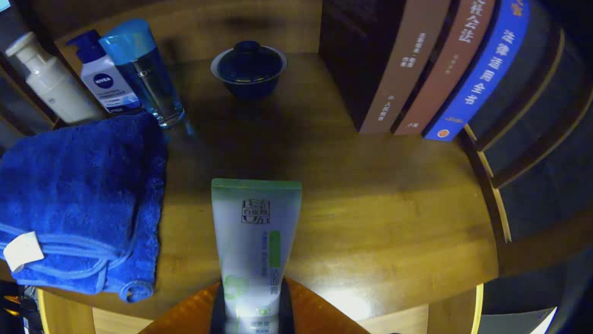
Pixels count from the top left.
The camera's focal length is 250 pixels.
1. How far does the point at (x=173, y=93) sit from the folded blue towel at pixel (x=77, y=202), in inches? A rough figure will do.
My estimate is 6 inches.
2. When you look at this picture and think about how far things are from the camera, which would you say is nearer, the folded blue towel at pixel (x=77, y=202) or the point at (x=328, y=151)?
That would be the folded blue towel at pixel (x=77, y=202).
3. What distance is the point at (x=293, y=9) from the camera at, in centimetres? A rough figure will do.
Somewhere near 24 centimetres.
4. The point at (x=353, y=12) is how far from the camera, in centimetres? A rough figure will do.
Around 18 centimetres.
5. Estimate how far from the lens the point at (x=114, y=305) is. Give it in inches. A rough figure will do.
5 inches from the camera.
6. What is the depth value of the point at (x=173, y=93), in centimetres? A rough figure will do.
The depth is 21 centimetres.
